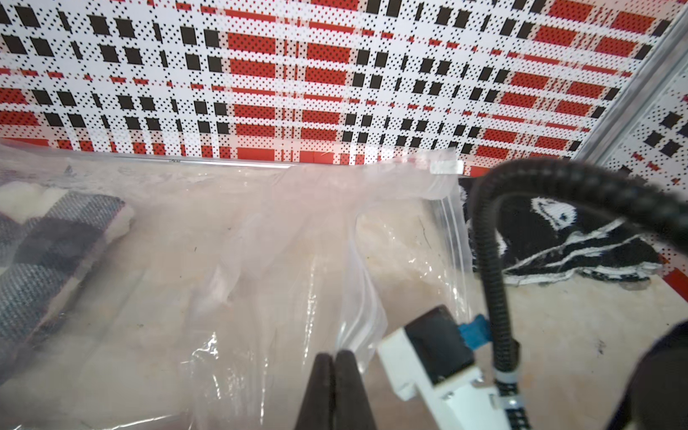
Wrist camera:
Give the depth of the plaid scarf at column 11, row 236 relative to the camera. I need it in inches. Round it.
Depth: 10 inches.

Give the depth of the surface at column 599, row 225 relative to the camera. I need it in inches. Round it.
Depth: 16 inches.

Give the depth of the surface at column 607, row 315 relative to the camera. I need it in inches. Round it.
Depth: 15 inches.

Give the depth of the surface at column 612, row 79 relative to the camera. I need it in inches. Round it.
Depth: 21 inches.

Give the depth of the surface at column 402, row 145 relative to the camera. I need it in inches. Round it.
Depth: 23 inches.

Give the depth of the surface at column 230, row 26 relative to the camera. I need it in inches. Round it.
Depth: 15 inches.

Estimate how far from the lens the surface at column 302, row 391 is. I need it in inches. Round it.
Its depth is about 10 inches.

